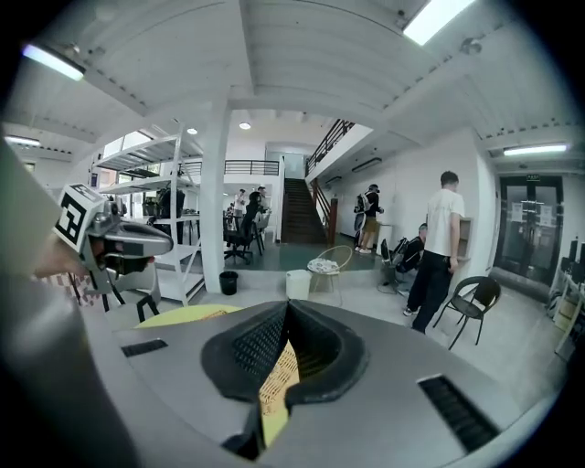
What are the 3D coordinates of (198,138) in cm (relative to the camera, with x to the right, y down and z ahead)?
(-484.9, -486.2, 563.7)

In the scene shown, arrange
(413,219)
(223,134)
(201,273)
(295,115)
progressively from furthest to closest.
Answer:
(295,115) → (413,219) → (201,273) → (223,134)

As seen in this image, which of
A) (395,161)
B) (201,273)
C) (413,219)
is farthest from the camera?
(395,161)

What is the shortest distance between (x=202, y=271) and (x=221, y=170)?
1.50 m

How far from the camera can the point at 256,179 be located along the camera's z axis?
662.5 cm

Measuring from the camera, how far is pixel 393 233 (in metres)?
2.83

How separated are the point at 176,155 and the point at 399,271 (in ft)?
10.23

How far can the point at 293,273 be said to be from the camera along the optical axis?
162.7cm

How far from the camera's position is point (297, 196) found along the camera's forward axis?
5558 mm

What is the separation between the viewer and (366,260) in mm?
2521

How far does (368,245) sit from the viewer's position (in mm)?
3212

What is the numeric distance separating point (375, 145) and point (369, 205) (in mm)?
1470

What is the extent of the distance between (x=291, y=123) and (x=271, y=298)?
25.166 ft

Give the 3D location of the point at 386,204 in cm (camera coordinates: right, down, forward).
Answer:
(243.6, -67.9, 308.8)

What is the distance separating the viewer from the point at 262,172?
669.1 cm

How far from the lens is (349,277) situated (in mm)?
2008

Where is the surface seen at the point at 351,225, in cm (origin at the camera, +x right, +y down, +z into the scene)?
(219.3, -19.9, 475.8)

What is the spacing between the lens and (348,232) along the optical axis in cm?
496.7

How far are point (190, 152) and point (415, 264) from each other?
136.53 inches

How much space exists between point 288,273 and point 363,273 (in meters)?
1.28

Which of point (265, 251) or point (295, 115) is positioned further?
point (295, 115)

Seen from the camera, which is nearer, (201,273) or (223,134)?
(223,134)
